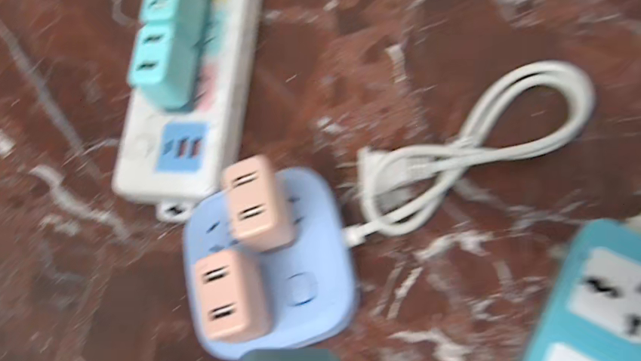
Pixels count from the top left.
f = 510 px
**Question:** Of the right or left border of the picture, which does the long white power strip sit away from?
(A) right
(B) left
**Answer:** (A) right

**Question:** Sweeping upward from the bottom border of the picture, would the long white power strip be reached after the small teal hard-plastic plug block at 165,55?
(A) yes
(B) no
**Answer:** (B) no

**Question:** Which side of centre would the long white power strip appear on in a copy of this photo wrongly mirrored left-to-right twice, right or left?
(A) left
(B) right
**Answer:** (A) left

